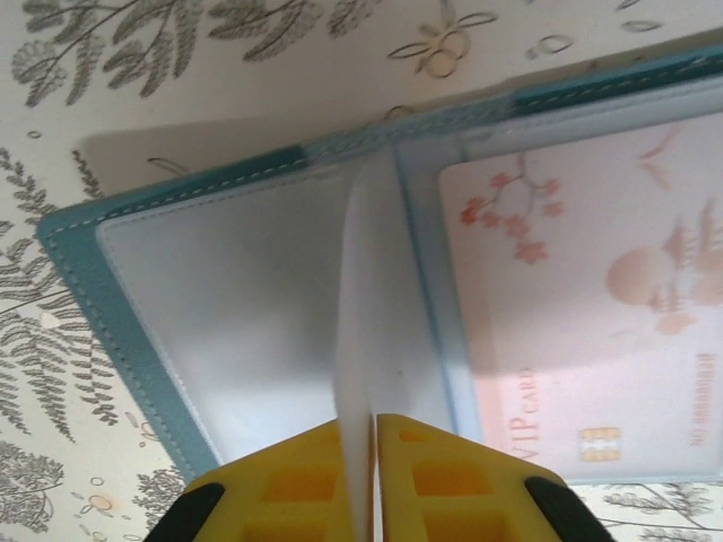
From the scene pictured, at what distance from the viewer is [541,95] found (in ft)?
0.269

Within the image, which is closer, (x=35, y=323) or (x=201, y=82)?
(x=201, y=82)

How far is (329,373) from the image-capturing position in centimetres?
11.4

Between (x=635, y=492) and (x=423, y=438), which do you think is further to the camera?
(x=635, y=492)

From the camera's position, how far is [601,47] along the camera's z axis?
7.8 centimetres

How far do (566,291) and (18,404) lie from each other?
0.590ft

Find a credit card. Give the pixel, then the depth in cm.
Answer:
[586, 294], 9.0 cm

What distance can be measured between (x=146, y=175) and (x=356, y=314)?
0.060m

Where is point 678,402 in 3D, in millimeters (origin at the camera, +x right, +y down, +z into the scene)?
(71, 30, 99)

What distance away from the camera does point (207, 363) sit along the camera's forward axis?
122mm

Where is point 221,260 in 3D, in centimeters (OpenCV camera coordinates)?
(-3.4, -0.3, 10.5)

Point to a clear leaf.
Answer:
[367,305]

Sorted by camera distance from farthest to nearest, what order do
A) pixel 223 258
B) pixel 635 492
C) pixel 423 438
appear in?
1. pixel 635 492
2. pixel 223 258
3. pixel 423 438

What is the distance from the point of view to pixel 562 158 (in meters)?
0.081

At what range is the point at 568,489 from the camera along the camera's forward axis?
0.061 metres

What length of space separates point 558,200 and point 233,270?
73 millimetres

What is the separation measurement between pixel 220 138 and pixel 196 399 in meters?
0.077

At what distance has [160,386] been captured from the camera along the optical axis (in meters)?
0.132

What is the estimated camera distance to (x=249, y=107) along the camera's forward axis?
0.093 metres
